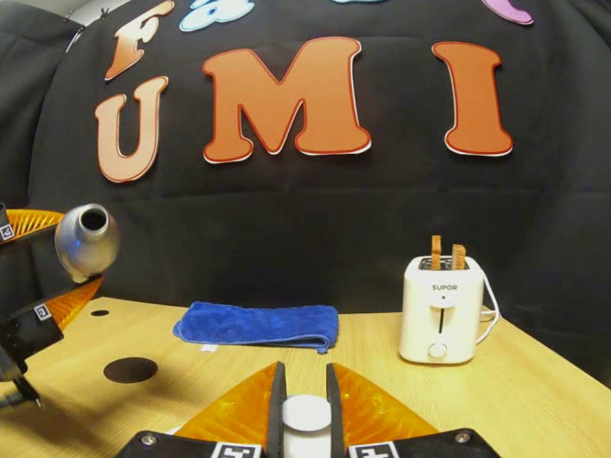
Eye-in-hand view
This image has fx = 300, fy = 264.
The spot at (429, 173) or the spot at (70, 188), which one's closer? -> The nearer one is the spot at (429, 173).
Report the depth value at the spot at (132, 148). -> About 63.4 cm from the camera.
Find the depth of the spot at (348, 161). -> I'd say 55.7 cm.
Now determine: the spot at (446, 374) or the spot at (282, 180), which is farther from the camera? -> The spot at (282, 180) sits farther back.
